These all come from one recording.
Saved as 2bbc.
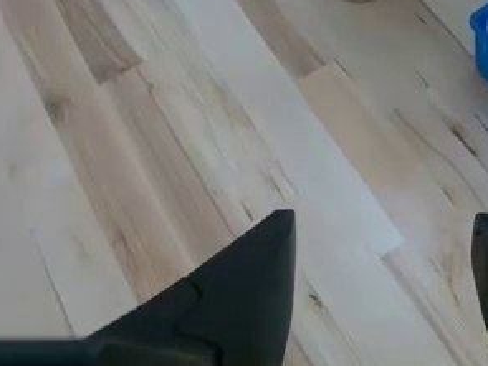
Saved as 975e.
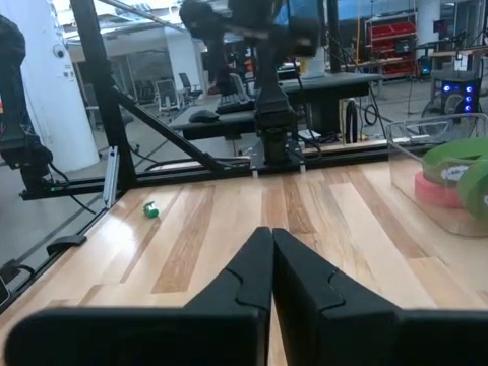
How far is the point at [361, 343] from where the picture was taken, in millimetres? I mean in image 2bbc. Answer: 348 millimetres
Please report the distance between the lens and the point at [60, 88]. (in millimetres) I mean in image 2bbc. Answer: 453 millimetres
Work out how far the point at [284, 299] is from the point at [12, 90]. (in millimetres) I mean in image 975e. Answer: 887 millimetres
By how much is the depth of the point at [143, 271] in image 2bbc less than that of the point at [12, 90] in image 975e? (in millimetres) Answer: 353 millimetres
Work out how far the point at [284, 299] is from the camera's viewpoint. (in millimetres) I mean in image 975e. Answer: 84 millimetres
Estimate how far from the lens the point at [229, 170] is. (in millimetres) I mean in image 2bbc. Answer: 404 millimetres
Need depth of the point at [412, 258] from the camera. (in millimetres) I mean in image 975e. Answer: 396 millimetres
